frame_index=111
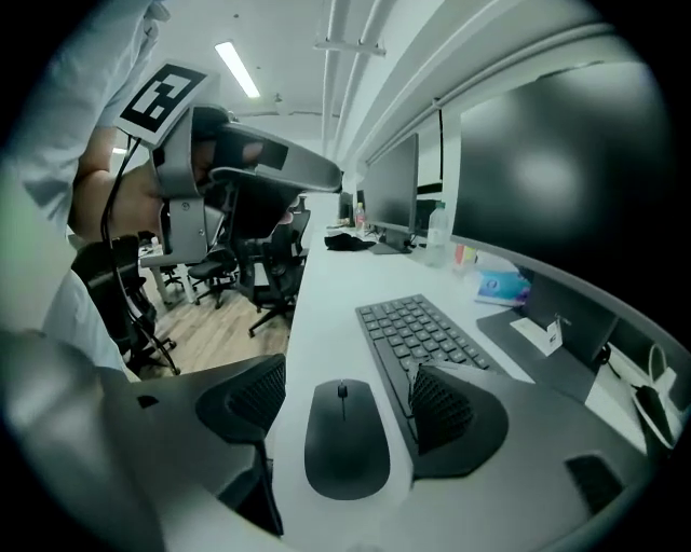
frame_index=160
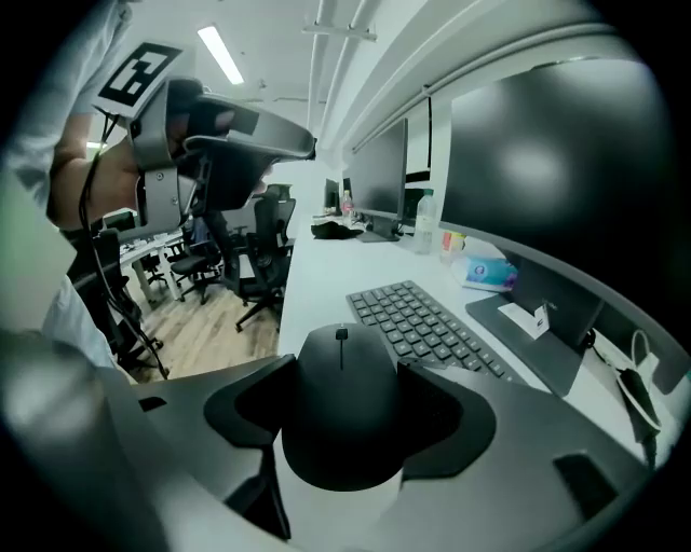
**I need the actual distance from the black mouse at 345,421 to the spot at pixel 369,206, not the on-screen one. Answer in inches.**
29.1 inches

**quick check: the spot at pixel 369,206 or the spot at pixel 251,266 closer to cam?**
the spot at pixel 369,206

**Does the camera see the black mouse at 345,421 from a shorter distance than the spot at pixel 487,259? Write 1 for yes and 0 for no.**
1

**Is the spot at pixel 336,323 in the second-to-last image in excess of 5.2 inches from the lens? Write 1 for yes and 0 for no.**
1

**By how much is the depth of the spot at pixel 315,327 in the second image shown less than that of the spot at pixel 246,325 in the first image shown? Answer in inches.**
44.3 inches

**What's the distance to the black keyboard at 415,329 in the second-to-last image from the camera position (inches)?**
8.2 inches

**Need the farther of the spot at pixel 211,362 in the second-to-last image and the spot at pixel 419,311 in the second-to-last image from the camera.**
the spot at pixel 211,362 in the second-to-last image

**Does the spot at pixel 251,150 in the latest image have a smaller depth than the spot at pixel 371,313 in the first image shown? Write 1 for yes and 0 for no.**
1

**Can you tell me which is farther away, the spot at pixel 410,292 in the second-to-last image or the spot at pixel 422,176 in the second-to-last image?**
the spot at pixel 422,176 in the second-to-last image

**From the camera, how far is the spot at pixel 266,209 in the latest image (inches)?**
36.7 inches

